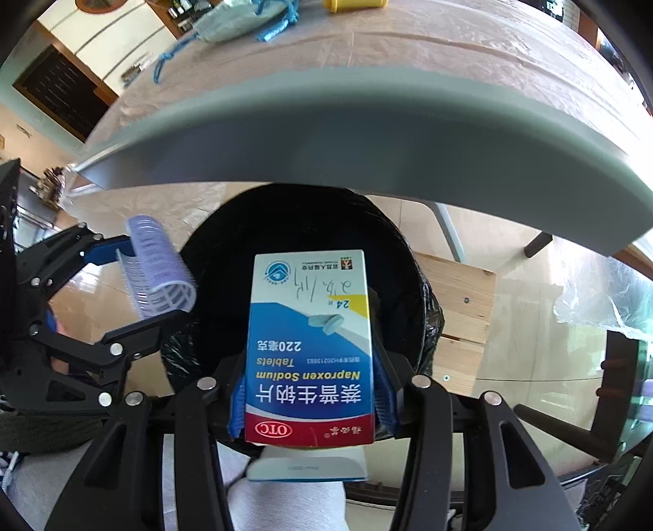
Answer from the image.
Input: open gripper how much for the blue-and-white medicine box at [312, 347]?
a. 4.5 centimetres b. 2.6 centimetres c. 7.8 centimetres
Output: a. 4.5 centimetres
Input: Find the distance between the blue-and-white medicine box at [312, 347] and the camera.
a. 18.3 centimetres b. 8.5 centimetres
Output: b. 8.5 centimetres
